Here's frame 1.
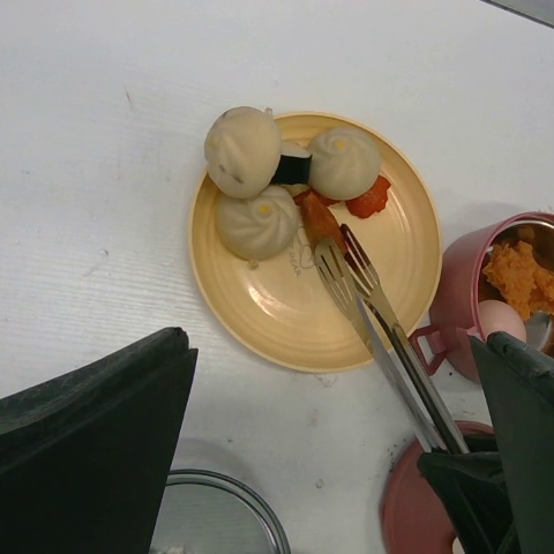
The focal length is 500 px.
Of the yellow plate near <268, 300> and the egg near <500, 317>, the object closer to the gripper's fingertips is the yellow plate.
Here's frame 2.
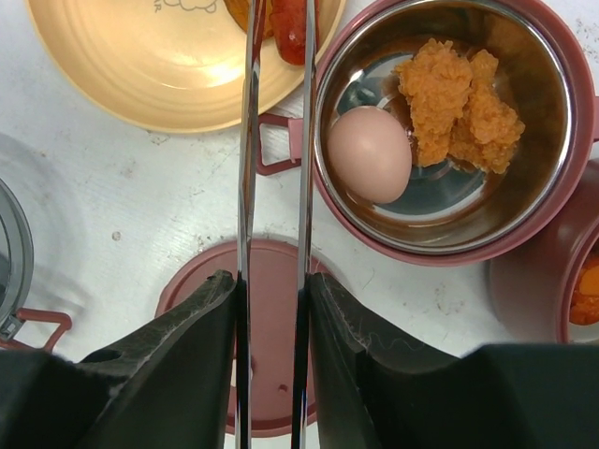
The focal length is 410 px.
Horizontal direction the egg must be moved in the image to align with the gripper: left.
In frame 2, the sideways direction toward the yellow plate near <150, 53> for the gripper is left.
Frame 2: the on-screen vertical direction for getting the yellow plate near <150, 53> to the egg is down
